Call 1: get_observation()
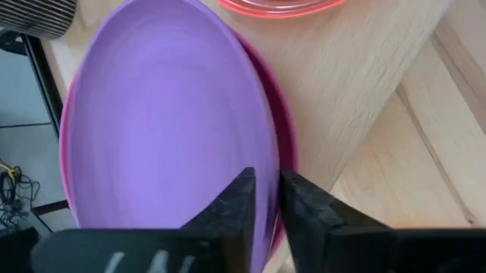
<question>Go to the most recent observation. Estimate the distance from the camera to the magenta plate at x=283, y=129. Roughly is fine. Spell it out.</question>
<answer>Fourteen centimetres.</answer>
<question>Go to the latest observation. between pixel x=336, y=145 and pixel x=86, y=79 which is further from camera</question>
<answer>Pixel x=86, y=79.</answer>
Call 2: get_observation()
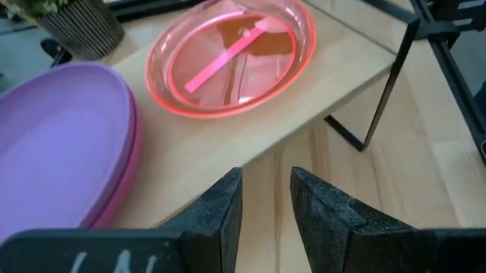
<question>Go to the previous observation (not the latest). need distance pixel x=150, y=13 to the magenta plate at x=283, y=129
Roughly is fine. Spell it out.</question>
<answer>Eleven centimetres.</answer>
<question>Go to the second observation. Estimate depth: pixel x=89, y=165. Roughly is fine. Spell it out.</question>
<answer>Twenty centimetres.</answer>
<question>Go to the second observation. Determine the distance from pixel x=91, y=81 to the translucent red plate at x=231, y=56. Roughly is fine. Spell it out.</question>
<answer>Thirteen centimetres.</answer>
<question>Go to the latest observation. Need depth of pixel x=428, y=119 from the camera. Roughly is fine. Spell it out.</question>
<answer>Thirty centimetres.</answer>
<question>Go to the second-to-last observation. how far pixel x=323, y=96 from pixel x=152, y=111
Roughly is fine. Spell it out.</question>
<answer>Twelve centimetres.</answer>
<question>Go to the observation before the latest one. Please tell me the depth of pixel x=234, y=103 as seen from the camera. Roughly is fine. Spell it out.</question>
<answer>Fourteen centimetres.</answer>
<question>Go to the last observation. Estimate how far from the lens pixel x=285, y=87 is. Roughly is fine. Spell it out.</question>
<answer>Eighteen centimetres.</answer>
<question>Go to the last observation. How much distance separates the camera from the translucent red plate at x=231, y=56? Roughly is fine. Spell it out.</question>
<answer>Twenty-three centimetres.</answer>
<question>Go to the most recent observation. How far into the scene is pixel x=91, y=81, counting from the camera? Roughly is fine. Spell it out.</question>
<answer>Twenty-three centimetres.</answer>
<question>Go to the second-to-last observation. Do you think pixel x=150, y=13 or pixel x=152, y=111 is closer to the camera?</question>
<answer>Pixel x=150, y=13.</answer>
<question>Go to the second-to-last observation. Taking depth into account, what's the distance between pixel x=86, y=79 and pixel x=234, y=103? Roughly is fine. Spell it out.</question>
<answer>Thirteen centimetres.</answer>
